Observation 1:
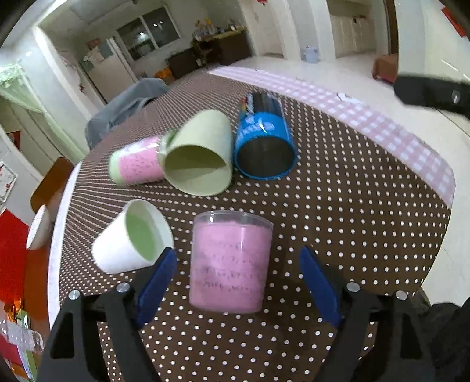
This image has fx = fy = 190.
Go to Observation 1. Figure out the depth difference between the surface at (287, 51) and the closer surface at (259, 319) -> The gap is 2.403m.
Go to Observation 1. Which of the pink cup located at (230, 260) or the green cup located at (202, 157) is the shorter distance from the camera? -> Pretty sure it's the pink cup.
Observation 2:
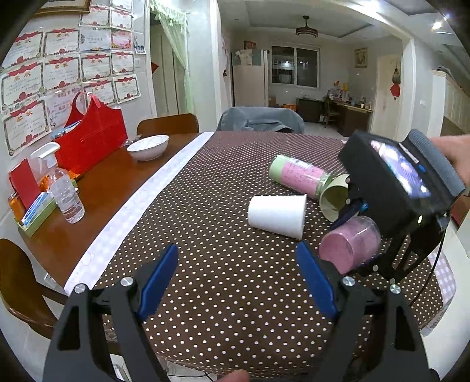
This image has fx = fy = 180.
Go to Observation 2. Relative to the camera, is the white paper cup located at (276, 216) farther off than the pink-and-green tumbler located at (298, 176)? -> no
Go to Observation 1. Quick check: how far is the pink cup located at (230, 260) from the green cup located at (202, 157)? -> Around 0.138m, point to point.
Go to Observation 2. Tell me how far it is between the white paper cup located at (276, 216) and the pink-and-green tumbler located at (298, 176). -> Roughly 0.134m.
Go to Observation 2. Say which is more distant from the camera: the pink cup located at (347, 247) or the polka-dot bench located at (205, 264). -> The polka-dot bench lies farther out.
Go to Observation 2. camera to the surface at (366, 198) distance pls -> The surface at (366, 198) sits about 0.101m away.
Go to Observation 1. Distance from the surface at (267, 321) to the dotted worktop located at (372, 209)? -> Straight line: 0.140m.
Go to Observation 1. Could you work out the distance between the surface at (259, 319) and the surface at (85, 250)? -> Roughly 0.300m in a straight line.
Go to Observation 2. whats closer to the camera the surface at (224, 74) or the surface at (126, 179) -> Should be the surface at (126, 179).
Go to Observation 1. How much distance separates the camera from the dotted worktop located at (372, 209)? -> Approximately 0.145m.
